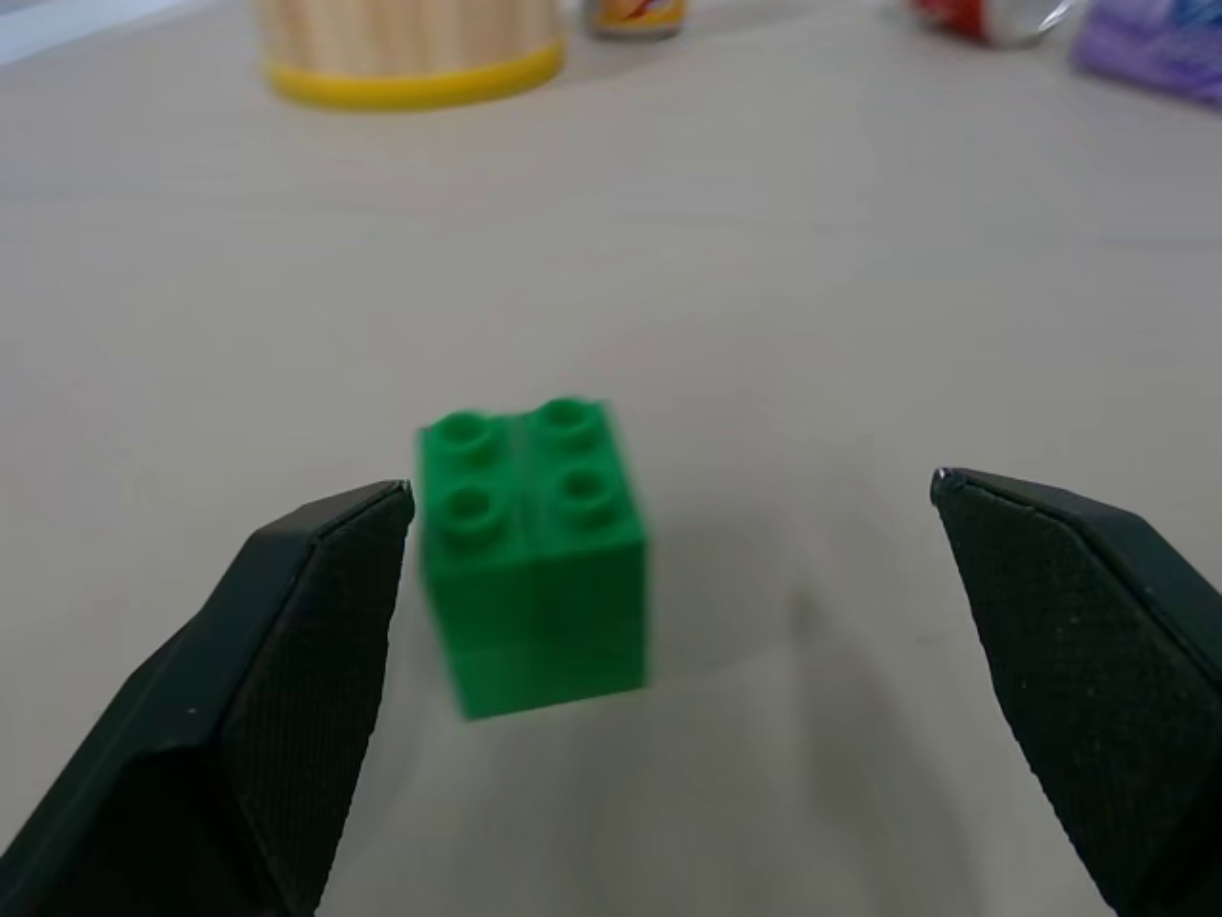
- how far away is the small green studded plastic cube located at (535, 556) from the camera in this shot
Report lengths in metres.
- 0.106m from the camera.
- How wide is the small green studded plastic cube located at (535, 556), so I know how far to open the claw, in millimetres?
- I'd put it at 31mm.
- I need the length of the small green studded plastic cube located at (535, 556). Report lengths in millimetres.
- around 49mm
